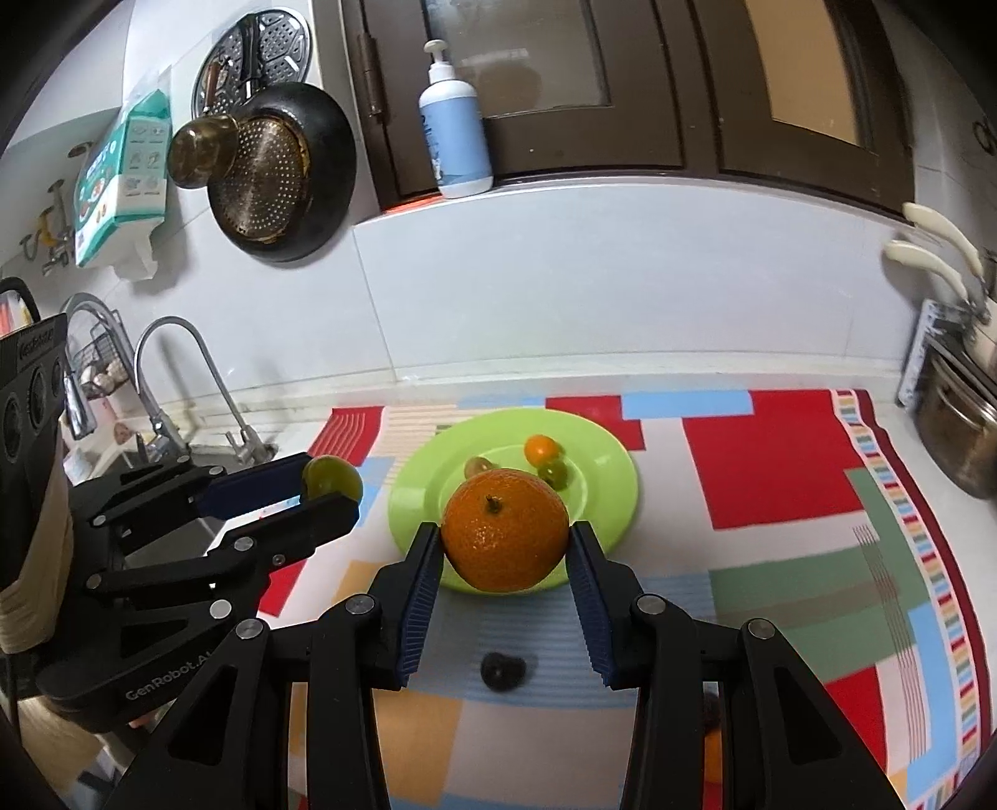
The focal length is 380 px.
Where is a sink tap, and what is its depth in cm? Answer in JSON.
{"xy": [250, 451], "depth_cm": 45.3}
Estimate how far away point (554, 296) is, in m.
0.379
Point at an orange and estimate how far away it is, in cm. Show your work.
Position in the image: (503, 529)
Edge pixels: (459, 574), (548, 486)
Span in the image = √((548 − 459)² + (574 − 486)²) = 125 px
Real span ≈ 3.7 cm
Distance = focal length × real span ÷ span in the image = 380 × 3.7 ÷ 125 = 11.2 cm
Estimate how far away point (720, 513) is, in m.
0.283
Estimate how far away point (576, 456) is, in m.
0.357
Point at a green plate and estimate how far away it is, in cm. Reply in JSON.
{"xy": [600, 493], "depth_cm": 31.1}
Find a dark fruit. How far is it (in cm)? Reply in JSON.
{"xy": [503, 673], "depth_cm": 19.5}
